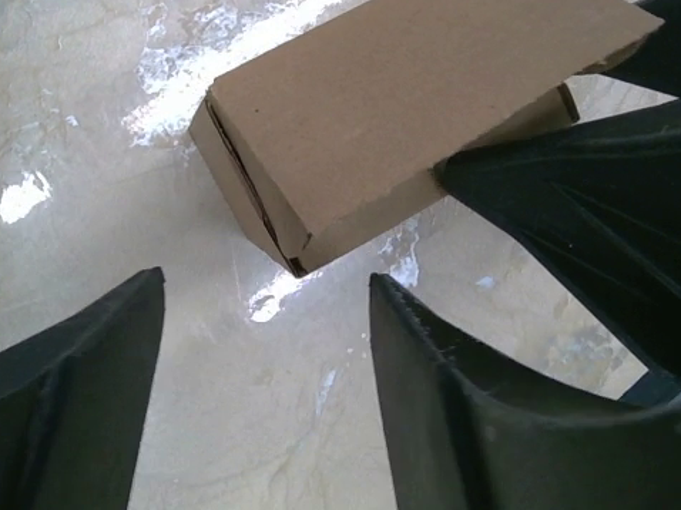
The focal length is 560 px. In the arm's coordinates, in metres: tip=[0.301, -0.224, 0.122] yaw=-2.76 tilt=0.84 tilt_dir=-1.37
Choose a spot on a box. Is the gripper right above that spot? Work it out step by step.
Box: at (322, 136)
Going straight down, the gripper lands at: (227, 237)
Offset right in the image ~ 0.012 m
Offset up in the image ~ 0.038 m
Image right, in the arm's axes = (cos(yaw), sin(yaw)) = (cos(-2.76), sin(-2.76)) = (-0.928, -0.372)
Image up, in the arm's axes = (-sin(yaw), cos(yaw)) = (0.372, -0.928)
Move = offset right * image right + offset up * image up = 0.012 * (-0.928, -0.372) + 0.038 * (0.372, -0.928) = (0.003, -0.040) m
Target = tip + move = (0.301, -0.224) + (0.003, -0.040) = (0.304, -0.264) m
Length of the move = sqrt(0.003**2 + (-0.040)**2) = 0.040 m
Lined up (within 0.02 m)? 0.040 >= 0.02, so no
